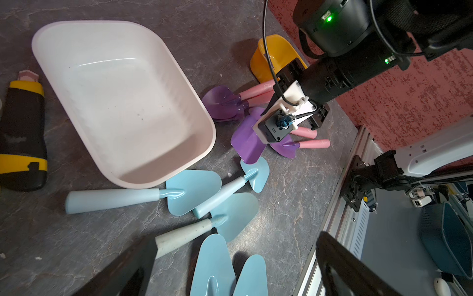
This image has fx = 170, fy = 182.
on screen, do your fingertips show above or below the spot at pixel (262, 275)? above
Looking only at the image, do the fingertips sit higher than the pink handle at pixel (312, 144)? no
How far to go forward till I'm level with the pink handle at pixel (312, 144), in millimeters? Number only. 354
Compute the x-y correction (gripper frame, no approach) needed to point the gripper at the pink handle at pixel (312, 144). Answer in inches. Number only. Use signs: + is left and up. [-8.6, -4.6]
